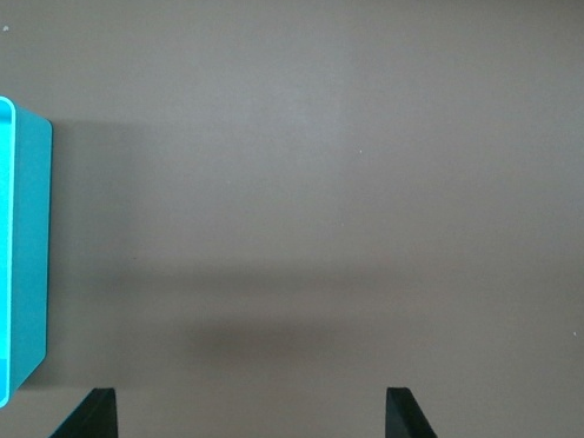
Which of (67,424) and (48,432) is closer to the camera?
(67,424)

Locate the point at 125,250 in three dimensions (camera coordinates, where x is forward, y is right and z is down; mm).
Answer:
(557, -206, 39)

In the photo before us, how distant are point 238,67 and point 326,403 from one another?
44.0cm

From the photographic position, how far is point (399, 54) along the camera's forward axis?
557 mm

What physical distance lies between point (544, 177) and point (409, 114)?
0.19 m

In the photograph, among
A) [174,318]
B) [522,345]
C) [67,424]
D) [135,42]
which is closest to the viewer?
[67,424]

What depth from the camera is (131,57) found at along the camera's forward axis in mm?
535

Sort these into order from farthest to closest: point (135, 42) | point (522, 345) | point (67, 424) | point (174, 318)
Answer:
point (522, 345) → point (174, 318) → point (135, 42) → point (67, 424)

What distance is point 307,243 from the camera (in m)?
0.57

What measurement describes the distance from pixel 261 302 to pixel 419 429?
464mm

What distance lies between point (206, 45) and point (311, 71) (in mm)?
128

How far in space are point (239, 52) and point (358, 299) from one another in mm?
338

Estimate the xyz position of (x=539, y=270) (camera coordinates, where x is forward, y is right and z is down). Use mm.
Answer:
(598, 323, 67)

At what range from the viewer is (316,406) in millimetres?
595

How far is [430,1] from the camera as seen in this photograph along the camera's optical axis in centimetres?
55.3

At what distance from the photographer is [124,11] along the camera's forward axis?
52.9cm

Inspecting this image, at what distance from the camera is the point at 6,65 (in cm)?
52.6

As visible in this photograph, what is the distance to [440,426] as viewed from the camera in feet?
2.00

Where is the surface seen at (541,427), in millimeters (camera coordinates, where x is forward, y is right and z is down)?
(622, 339, 285)

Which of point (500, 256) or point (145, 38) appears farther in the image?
point (500, 256)

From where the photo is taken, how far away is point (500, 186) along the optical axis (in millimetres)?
583

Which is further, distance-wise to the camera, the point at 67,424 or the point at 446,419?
the point at 446,419

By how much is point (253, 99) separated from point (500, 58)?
30.9 cm
